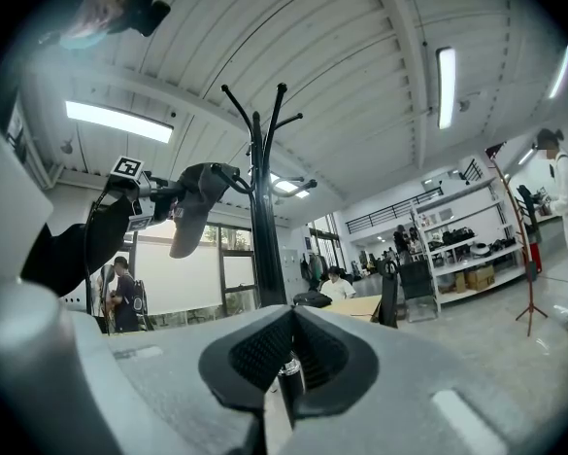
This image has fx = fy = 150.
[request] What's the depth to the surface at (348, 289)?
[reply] 1.98 meters.
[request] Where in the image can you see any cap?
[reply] (198, 201)
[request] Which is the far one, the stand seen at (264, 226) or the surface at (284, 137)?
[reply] The surface at (284, 137).
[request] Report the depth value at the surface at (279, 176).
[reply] 2.06 meters.
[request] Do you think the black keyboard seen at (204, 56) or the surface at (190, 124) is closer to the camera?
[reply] Not found.
